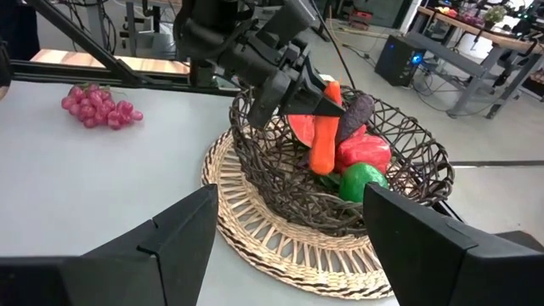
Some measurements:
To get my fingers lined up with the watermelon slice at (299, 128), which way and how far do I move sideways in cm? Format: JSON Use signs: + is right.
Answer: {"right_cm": 3.8}
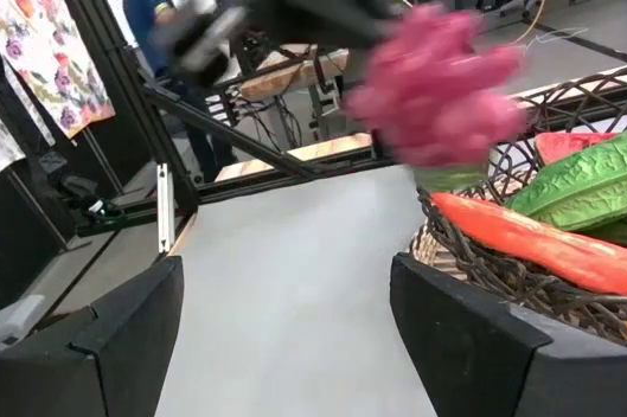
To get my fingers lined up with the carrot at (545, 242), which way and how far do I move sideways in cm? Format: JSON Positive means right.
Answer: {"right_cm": 17.9}
